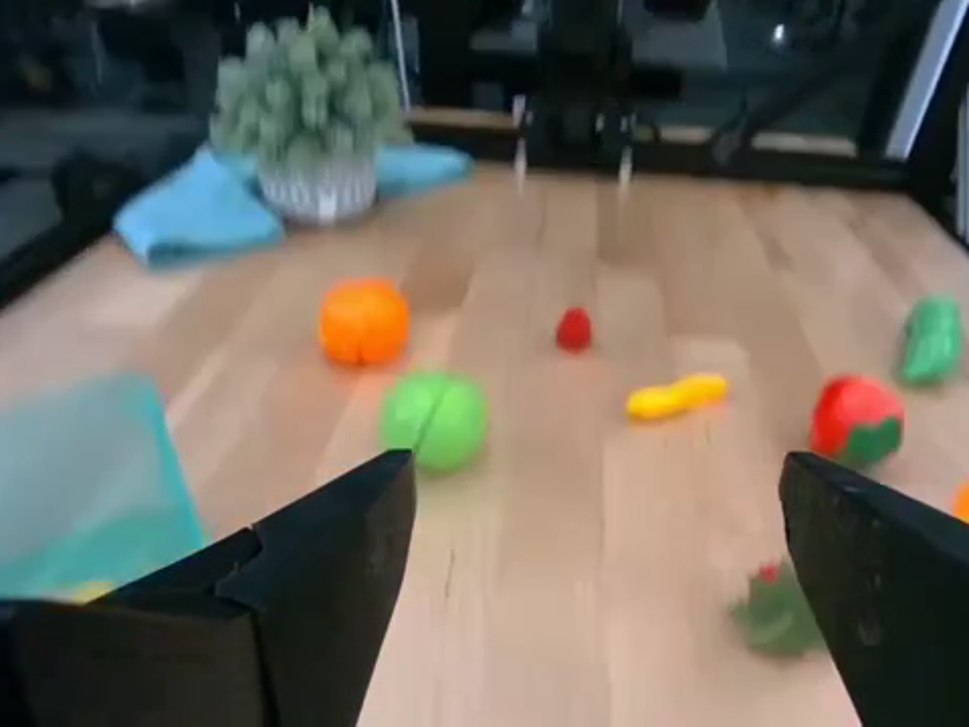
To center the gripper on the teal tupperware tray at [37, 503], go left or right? left
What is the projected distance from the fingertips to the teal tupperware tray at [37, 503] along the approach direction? 150 mm
